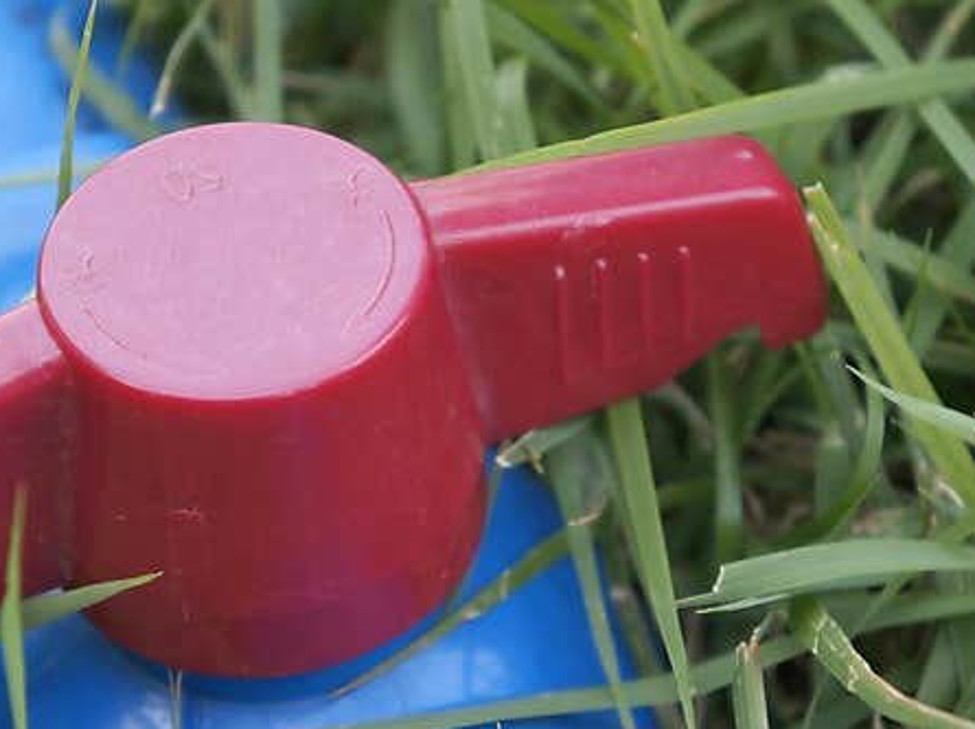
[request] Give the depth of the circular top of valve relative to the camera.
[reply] 31.2 cm or so.
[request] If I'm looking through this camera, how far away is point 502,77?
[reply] 37.7 cm, roughly.
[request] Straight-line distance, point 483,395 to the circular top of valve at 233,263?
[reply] Estimated: 3.5 cm.
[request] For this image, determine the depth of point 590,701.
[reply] Approximately 33.6 cm.
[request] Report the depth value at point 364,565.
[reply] 32.0 cm, roughly.
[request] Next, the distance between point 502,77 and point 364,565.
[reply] About 8.0 cm, straight-line.
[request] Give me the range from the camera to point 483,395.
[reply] Somewhere near 33.6 cm.
